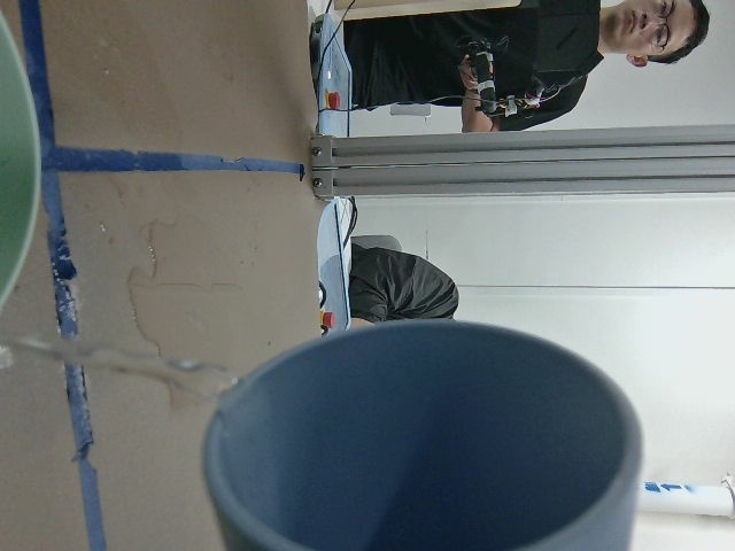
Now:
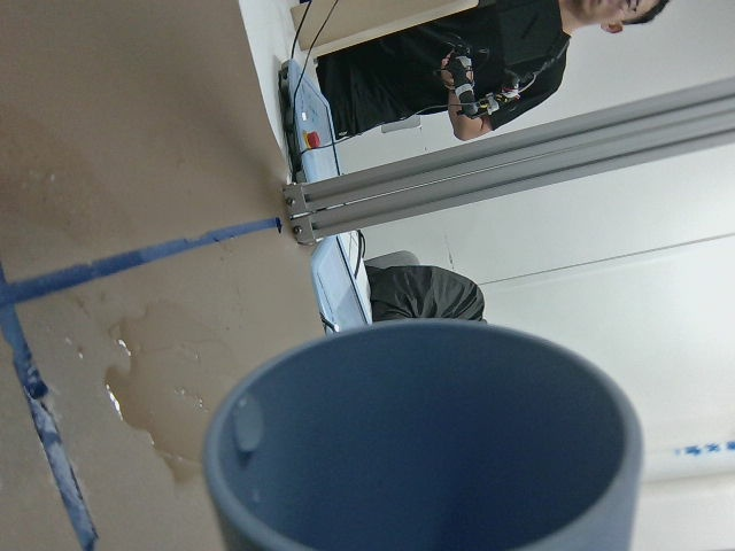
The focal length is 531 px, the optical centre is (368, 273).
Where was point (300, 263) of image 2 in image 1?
[312, 217]
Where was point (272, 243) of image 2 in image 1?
[293, 189]
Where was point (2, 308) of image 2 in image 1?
[46, 171]
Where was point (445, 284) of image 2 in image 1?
[425, 276]
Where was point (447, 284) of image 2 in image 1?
[427, 276]
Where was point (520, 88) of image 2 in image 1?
[542, 98]
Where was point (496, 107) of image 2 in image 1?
[514, 111]
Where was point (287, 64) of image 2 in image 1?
[322, 18]
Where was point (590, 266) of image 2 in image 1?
[558, 290]
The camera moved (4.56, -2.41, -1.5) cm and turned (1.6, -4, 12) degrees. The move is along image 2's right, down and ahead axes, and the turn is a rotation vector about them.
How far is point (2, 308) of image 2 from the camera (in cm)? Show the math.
Same point in image 1: (46, 171)
Lens distortion: small
Corrected for the turn = (46, 171) rotated by (-1.6, 4, -12) degrees = (84, 252)
Shift in x = 84 - 2 = 82 px
Pixels from centre = 84 - 368 = -284 px
Depth = (focal length · move right - pixels from centre · move ahead) / shift = (531 · 4.56 - (-284) · (-1.5)) / 82 = (2421.36 - 426) / 82 = 1995.36 / 82 = 24.3 cm
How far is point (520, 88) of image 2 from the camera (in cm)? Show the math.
Same point in image 1: (542, 98)
Lens distortion: small
Corrected for the turn = (542, 98) rotated by (-1.6, 4, -12) degrees = (542, 74)
Shift in x = 542 - 520 = 22 px
Pixels from centre = 542 - 368 = 174 px
Depth = (focal length · move right - pixels from centre · move ahead) / shift = (531 · 4.56 - 174 · (-1.5)) / 22 = (2421.36 - (-261)) / 22 = 2682.36 / 22 = 121.9 cm
